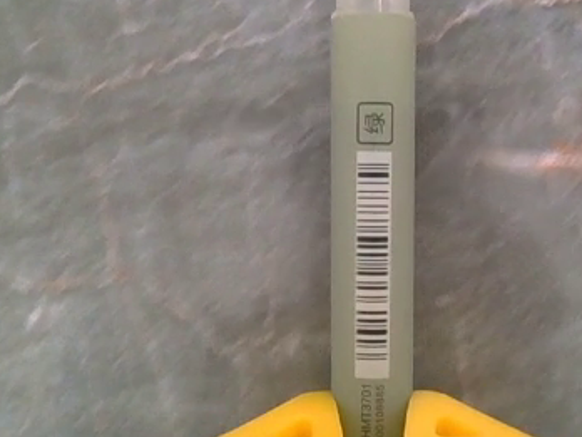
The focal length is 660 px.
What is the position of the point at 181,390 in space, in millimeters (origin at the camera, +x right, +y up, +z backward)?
(-16, -26, -102)

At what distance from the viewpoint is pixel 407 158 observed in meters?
0.084

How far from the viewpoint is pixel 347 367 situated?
0.283 ft

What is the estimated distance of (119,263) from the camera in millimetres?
101

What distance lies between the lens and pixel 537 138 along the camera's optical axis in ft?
0.300

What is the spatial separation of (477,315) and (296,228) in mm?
29

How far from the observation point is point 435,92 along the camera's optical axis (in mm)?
93

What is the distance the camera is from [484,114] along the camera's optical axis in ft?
0.302

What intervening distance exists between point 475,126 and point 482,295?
0.025m

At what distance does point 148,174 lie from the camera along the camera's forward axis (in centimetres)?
10.0

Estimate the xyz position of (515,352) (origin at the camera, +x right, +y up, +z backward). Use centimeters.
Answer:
(3.3, -2.0, -9.4)

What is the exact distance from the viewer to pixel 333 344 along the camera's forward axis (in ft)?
0.288

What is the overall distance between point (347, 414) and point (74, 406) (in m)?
0.043

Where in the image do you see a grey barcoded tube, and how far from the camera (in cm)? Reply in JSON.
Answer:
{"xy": [373, 169], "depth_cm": 8.3}

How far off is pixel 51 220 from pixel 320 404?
4.8 cm
